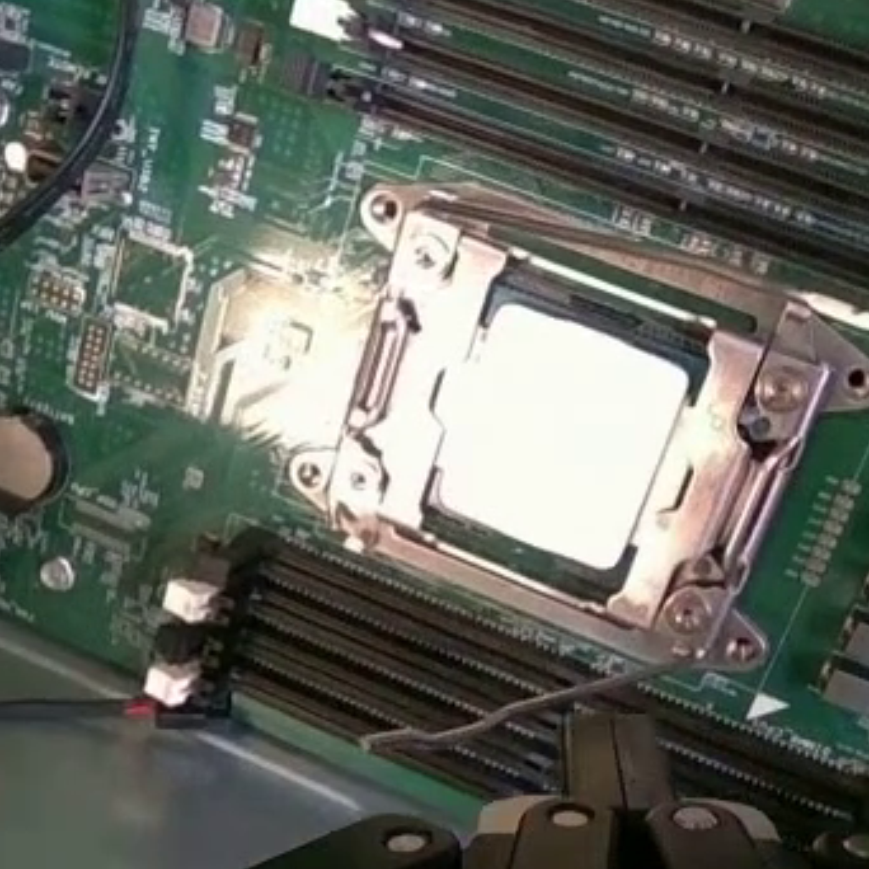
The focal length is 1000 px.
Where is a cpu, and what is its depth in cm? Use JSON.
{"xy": [560, 430], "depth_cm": 18.6}
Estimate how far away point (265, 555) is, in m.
0.209
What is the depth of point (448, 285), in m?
0.186
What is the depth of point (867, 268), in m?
0.170
